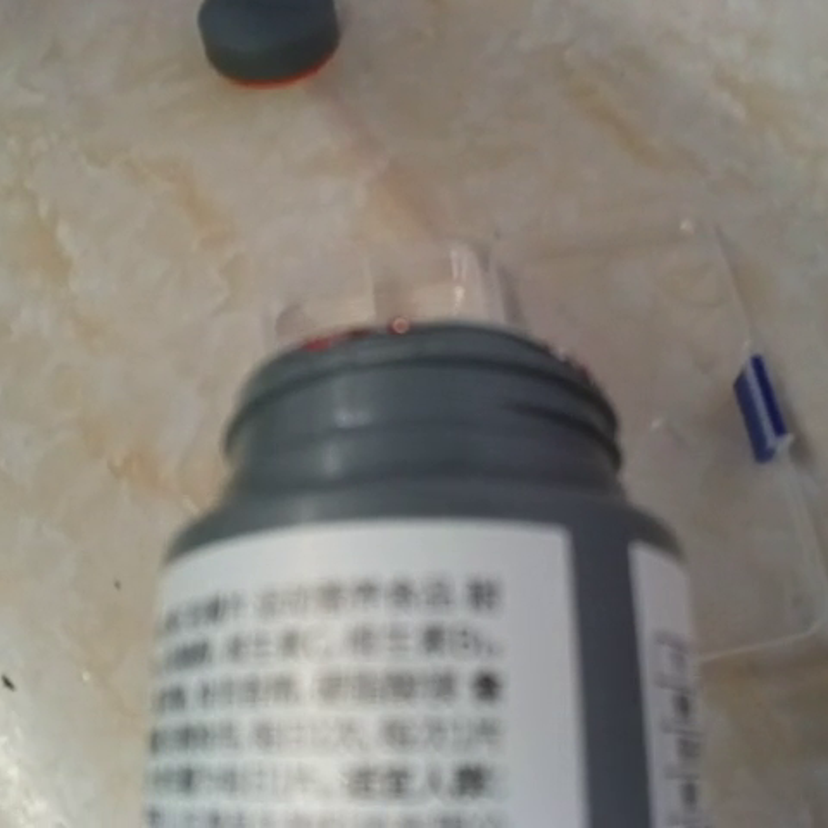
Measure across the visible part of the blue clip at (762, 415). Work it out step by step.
Actual span ≈ 2.7 cm
Endpoints: (745, 362), (775, 454)
Apparent span = √((775 − 745)² + (454 − 362)²) = 97 px
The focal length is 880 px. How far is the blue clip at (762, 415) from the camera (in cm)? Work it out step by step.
Distance = focal length × actual span / apparent span = 880 × 2.7 / 97 = 24.5 cm
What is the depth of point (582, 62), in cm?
30.9
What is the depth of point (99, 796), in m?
0.207
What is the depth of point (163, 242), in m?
0.281
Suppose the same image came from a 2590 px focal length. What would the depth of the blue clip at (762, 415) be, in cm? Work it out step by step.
Distance = focal length × actual span / apparent span = 2590 × 2.7 / 97 = 72.1 cm
